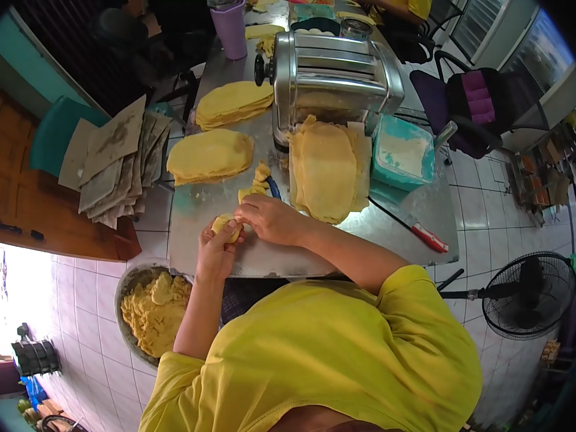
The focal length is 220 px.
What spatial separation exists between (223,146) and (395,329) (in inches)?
17.84

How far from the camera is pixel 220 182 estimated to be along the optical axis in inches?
18.89

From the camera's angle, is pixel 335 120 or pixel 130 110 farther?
pixel 130 110

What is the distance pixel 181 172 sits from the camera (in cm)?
45.1

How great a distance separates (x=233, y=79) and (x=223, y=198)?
1.388ft

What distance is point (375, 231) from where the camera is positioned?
0.454 metres

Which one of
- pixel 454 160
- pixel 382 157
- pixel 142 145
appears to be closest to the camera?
pixel 382 157

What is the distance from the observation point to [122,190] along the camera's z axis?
22.10 inches

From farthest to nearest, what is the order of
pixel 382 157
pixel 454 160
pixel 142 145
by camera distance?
1. pixel 454 160
2. pixel 142 145
3. pixel 382 157

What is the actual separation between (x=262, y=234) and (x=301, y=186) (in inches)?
5.60

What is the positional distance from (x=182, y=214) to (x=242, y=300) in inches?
9.65

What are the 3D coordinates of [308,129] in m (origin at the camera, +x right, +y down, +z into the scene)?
(0.043, -0.173, 0.421)

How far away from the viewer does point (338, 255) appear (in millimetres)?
348

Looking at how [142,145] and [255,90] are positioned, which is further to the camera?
[142,145]

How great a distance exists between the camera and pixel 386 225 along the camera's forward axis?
1.494 feet

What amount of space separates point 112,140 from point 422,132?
1.001 metres

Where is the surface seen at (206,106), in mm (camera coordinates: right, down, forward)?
(-201, -277, 479)

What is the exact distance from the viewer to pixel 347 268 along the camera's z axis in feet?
1.142

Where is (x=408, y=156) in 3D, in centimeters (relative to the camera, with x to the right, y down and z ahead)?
(30.3, -14.7, 48.0)

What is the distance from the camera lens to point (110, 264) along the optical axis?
109.2 centimetres

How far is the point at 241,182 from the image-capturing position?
1.562 ft

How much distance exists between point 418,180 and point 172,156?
0.543 meters

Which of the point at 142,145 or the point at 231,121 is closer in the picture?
the point at 231,121
